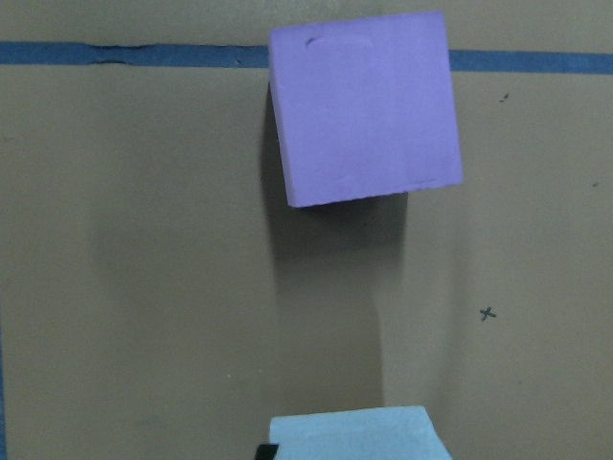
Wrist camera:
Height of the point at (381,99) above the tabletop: 60mm
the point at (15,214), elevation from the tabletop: 0mm
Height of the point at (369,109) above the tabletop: 60mm
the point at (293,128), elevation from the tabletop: 60mm
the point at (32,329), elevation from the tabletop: 0mm
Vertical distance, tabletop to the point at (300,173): 60mm
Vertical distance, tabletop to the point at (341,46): 60mm
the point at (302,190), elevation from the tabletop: 60mm
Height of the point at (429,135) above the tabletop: 60mm
